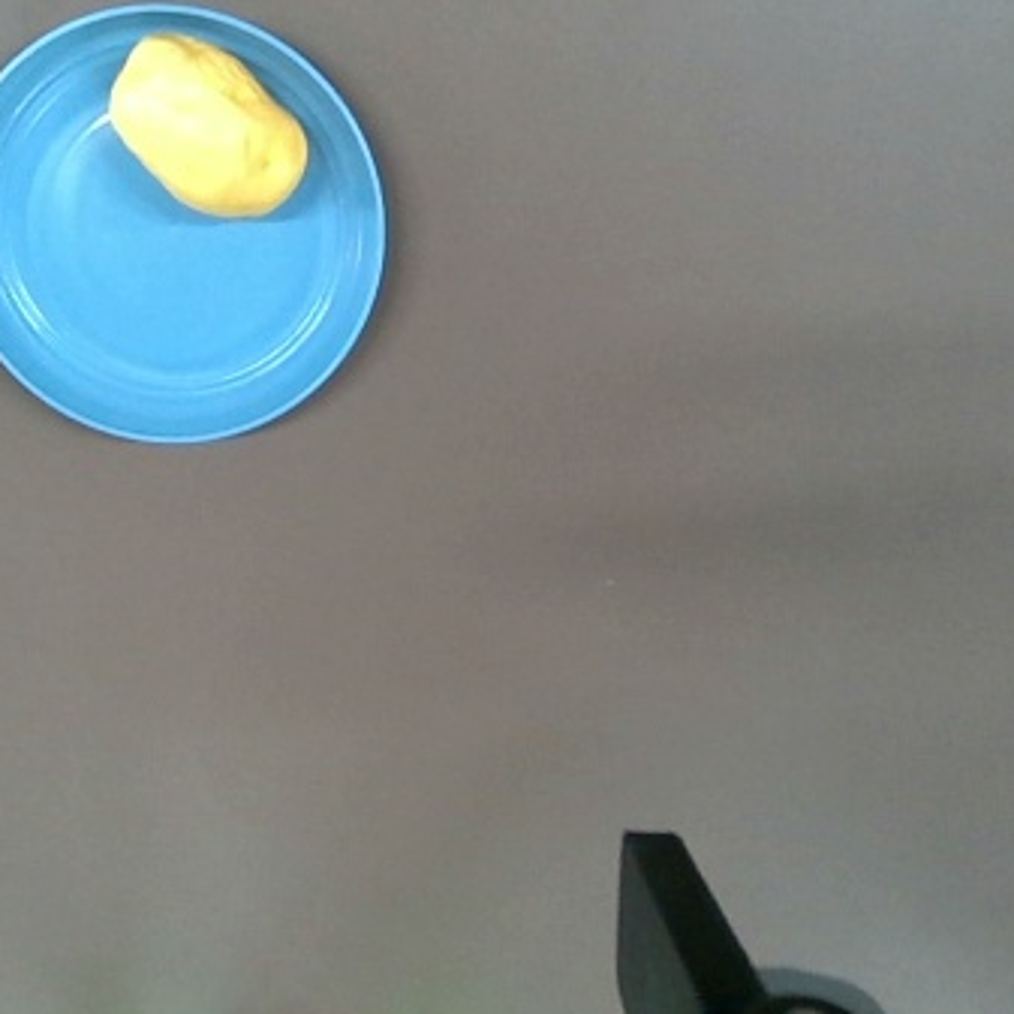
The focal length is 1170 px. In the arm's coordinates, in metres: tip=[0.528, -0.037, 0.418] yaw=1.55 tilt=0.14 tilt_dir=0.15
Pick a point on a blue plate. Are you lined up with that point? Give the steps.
Blue plate: pixel (166, 323)
Spot straight below the gripper: (312, 344)
Gap right in the image ≈ -0.069 m
Gap up in the image ≈ 0.010 m
Image right, in the arm's axes = (cos(yaw), sin(yaw)) = (cos(1.55), sin(1.55)) = (0.021, 1.000)
Image up, in the arm's axes = (-sin(yaw), cos(yaw)) = (-1.000, 0.021)
Move = gap right * image right + gap up * image up = -0.069 * (0.021, 1.000) + 0.010 * (-1.000, 0.021) = (-0.011, -0.069) m
Target = tip + move = (0.528, -0.037) + (-0.011, -0.069) = (0.517, -0.106) m
Distance to move = sqrt((-0.011)^2 + (-0.069)^2) = 0.070 m
Lined up (within 0.02 m)? 0.070 >= 0.02, so no
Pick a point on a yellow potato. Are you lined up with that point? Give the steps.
Yellow potato: pixel (194, 112)
Spot straight below the gripper: (312, 344)
Gap right in the image ≈ -0.046 m
Gap up in the image ≈ 0.106 m
Image right, in the arm's axes = (cos(yaw), sin(yaw)) = (cos(1.55), sin(1.55)) = (0.021, 1.000)
Image up, in the arm's axes = (-sin(yaw), cos(yaw)) = (-1.000, 0.021)
Move = gap right * image right + gap up * image up = -0.046 * (0.021, 1.000) + 0.106 * (-1.000, 0.021) = (-0.107, -0.044) m
Target = tip + move = (0.528, -0.037) + (-0.107, -0.044) = (0.421, -0.081) m
Distance to move = sqrt((-0.107)^2 + (-0.044)^2) = 0.116 m
Lined up (within 0.02 m)? 0.116 >= 0.02, so no
